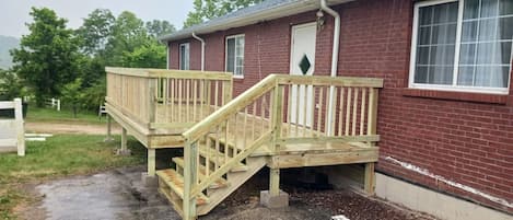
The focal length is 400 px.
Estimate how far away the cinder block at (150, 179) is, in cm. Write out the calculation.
Edge pixels: (140, 179), (158, 179)
True size ~ 26.8 cm
Size in the image = 158 - 140 = 18 px
Depth = focal length * true size / size in the image = 400 * 26.8 / 18 = 595.6 cm
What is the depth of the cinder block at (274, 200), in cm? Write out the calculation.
Edge pixels: (259, 199), (289, 199)
True size ~ 37.8 cm
Size in the image = 289 - 259 = 30 px
Depth = focal length * true size / size in the image = 400 * 37.8 / 30 = 504.0 cm
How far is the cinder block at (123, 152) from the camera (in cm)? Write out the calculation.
Edge pixels: (116, 151), (131, 152)
True size ~ 34.1 cm
Size in the image = sqrt((131 - 116)**2 + (152 - 151)**2) = 15 px
Depth = focal length * true size / size in the image = 400 * 34.1 / 15 = 909.3 cm
